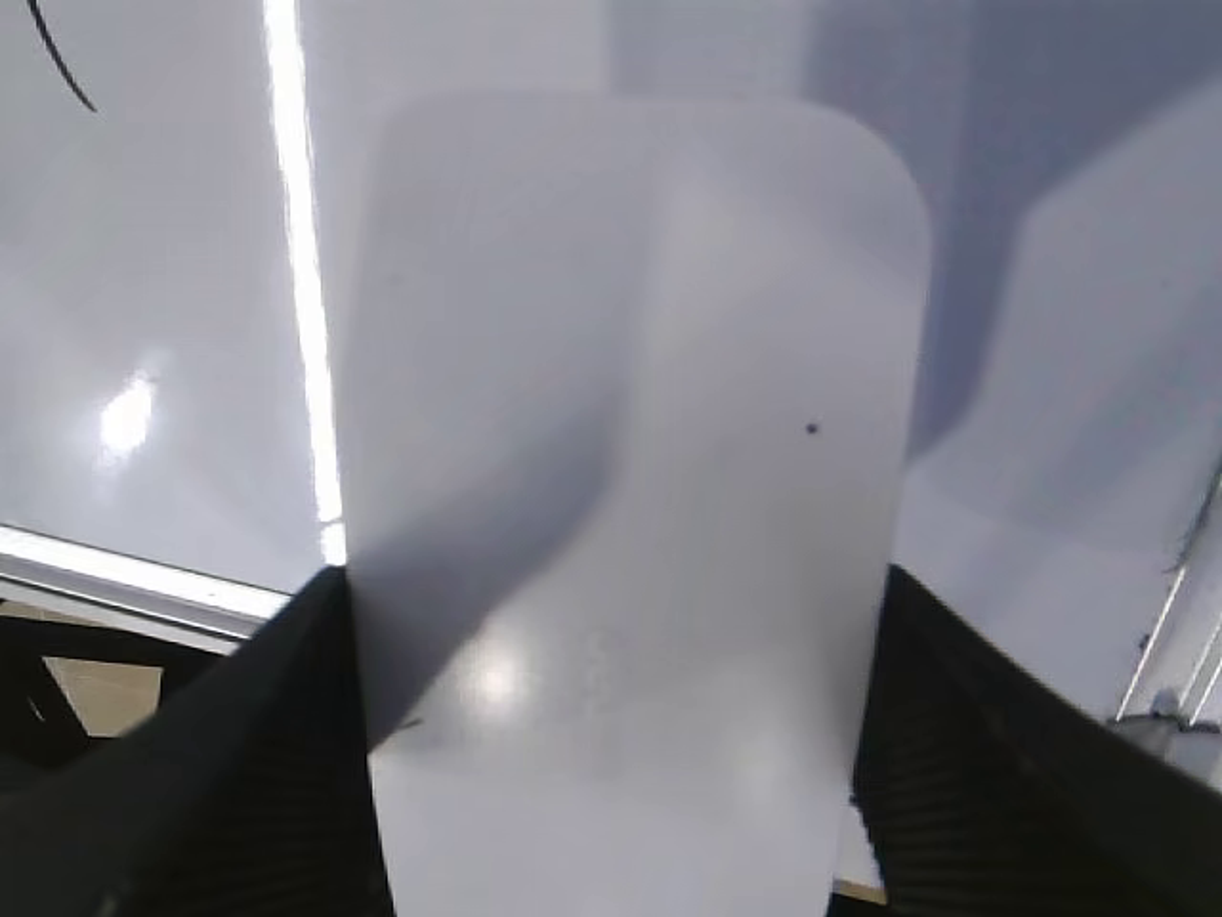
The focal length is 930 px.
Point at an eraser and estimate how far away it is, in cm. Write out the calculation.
Location: (629, 478)
Opposite edges: (344, 498), (892, 525)
Apparent size = √((892 − 344)² + (525 − 498)²) = 549 px
Physical size ≈ 6.2 cm
Depth = focal length × physical size ÷ apparent size = 930 × 6.2 ÷ 549 = 10.5 cm
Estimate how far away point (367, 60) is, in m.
0.19
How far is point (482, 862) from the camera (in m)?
0.13
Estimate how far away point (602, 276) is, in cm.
9.9
